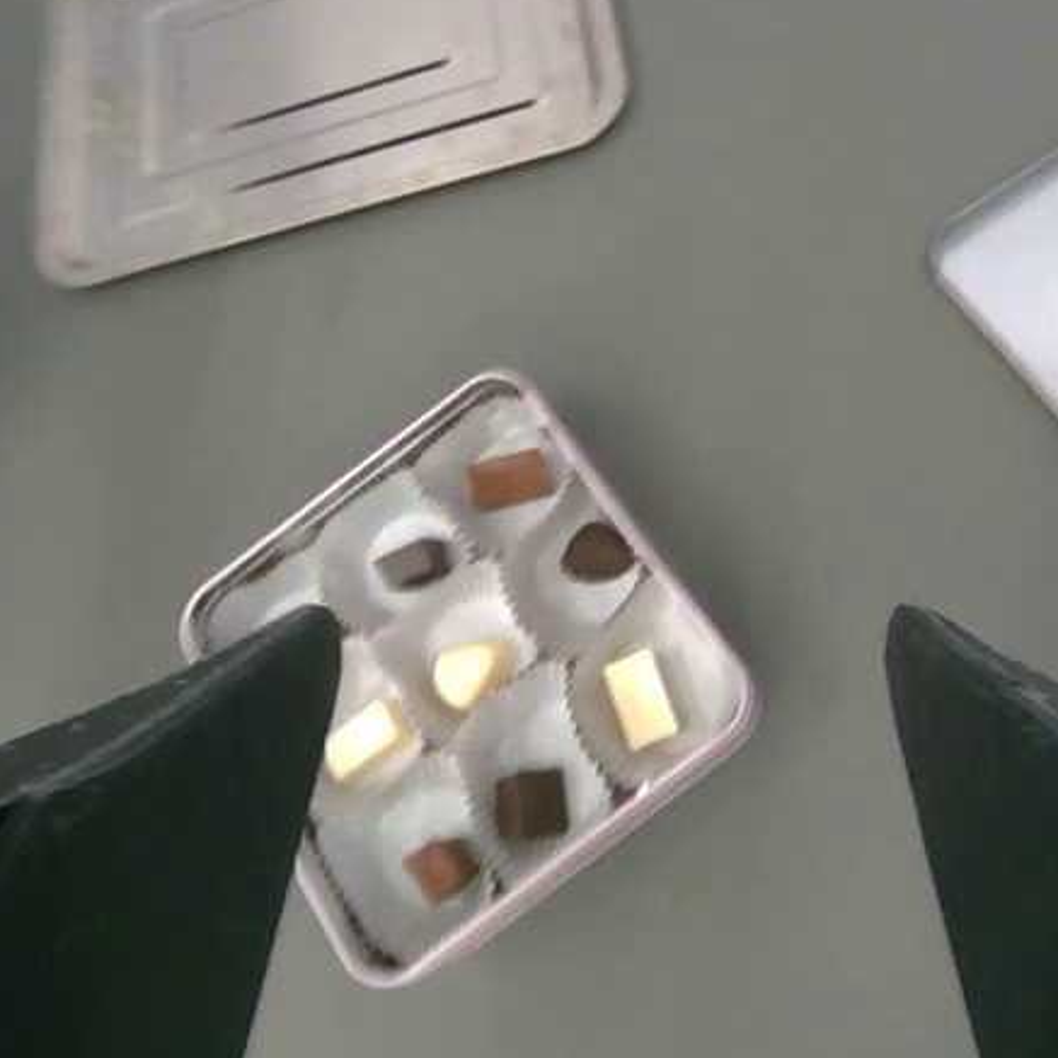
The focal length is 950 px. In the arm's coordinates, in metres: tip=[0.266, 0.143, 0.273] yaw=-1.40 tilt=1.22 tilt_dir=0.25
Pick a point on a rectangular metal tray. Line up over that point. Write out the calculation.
Rectangular metal tray: pixel (497, 383)
Where the gripper would land: (742, 743)
Offset right in the image ≈ -0.098 m
Offset up in the image ≈ 0.150 m
Image right, in the arm's axes = (cos(yaw), sin(yaw)) = (cos(-1.40), sin(-1.40)) = (0.170, -0.985)
Image up, in the arm's axes = (-sin(yaw), cos(yaw)) = (0.985, 0.170)
Move = offset right × image right + offset up × image up = -0.098 × (0.170, -0.985) + 0.150 × (0.985, 0.170) = (0.131, 0.122) m
Target = tip + move = (0.266, 0.143) + (0.131, 0.122) = (0.397, 0.265) m
Length of the move = √(0.131² + 0.122²) = 0.179 m
Lined up already (within 0.02 m)? 0.179 ≥ 0.02, so no
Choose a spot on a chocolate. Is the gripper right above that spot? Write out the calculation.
Chocolate: pixel (529, 800)
Where the gripper would land: (742, 743)
Offset right in the image ≈ -0.087 m
Offset up in the image ≈ -0.020 m
Image right, in the arm's axes = (cos(yaw), sin(yaw)) = (cos(-1.40), sin(-1.40)) = (0.170, -0.985)
Image up, in the arm's axes = (-sin(yaw), cos(yaw)) = (0.985, 0.170)
Move = offset right × image right + offset up × image up = -0.087 × (0.170, -0.985) + (-0.020) × (0.985, 0.170) = (-0.034, 0.082) m
Target = tip + move = (0.266, 0.143) + (-0.034, 0.082) = (0.232, 0.225) m
Length of the move = √((-0.034)² + 0.082²) = 0.089 m
Lined up (within 0.02 m)? 0.089 ≥ 0.02, so no
